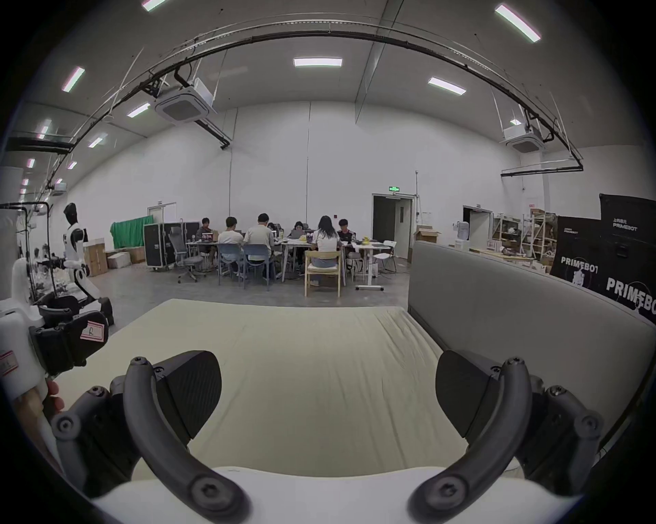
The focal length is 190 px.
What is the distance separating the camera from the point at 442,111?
467.3 cm

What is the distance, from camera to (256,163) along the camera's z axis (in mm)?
5370

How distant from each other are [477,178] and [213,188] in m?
9.735

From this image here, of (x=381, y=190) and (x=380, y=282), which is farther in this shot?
(x=381, y=190)

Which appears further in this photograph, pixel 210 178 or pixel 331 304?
pixel 210 178

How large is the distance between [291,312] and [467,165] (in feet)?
26.938

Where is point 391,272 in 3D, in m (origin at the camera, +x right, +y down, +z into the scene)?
(1.555, 0.238, 4.617)

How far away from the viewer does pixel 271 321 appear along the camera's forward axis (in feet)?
3.801

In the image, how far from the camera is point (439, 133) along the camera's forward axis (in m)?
5.361

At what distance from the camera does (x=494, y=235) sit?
20.148 ft

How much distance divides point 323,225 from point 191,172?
230.37 inches

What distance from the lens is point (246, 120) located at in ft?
16.478

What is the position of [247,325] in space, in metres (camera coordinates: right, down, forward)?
(-0.494, 0.389, 1.083)

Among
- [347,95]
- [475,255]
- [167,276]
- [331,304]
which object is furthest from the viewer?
[347,95]

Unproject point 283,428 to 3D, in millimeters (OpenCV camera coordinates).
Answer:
(-140, 519, 448)

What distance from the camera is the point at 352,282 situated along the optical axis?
3.747m

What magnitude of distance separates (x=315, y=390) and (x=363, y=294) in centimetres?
253.6

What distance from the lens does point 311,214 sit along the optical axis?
18.932ft

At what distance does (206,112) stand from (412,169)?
5991mm

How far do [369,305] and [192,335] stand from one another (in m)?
2.234

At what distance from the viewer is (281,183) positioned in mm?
5544

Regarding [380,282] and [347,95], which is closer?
[380,282]

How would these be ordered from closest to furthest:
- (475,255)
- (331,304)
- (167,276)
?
1. (475,255)
2. (331,304)
3. (167,276)
